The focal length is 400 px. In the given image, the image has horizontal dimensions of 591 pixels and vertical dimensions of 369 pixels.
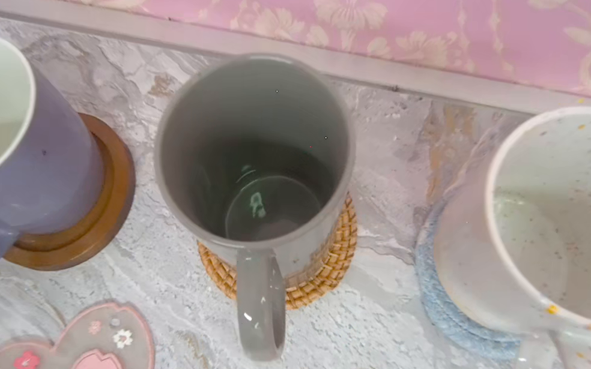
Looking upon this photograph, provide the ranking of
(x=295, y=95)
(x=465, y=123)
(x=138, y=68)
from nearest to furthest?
1. (x=295, y=95)
2. (x=465, y=123)
3. (x=138, y=68)

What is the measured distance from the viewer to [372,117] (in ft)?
0.997

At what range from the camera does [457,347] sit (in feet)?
0.805

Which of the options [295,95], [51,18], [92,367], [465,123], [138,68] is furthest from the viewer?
[51,18]

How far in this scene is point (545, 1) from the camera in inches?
10.47

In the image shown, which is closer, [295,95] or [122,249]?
[295,95]

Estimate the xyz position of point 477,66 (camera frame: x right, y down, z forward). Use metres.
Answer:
(0.138, -0.081, 0.323)

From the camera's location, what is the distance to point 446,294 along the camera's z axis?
0.250m

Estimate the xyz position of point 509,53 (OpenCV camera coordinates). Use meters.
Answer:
(0.152, -0.085, 0.306)

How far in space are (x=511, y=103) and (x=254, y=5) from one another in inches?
7.99

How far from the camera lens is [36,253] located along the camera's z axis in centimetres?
26.3

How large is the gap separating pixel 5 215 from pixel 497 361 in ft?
0.983

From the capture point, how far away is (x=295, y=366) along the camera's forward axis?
24.3cm

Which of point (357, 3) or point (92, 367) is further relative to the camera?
point (357, 3)

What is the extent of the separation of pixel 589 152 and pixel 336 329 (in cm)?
16.0

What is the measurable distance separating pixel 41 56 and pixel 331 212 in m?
0.302

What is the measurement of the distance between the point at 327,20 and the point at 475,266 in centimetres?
21.0

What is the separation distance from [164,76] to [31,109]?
0.129 m

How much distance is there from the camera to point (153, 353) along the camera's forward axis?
24.7cm

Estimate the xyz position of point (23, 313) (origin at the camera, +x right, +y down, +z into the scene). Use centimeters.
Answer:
(-18.3, 8.2, 26.0)

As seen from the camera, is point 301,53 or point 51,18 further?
point 51,18

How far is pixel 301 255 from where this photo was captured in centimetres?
18.1

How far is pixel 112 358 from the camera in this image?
245 mm
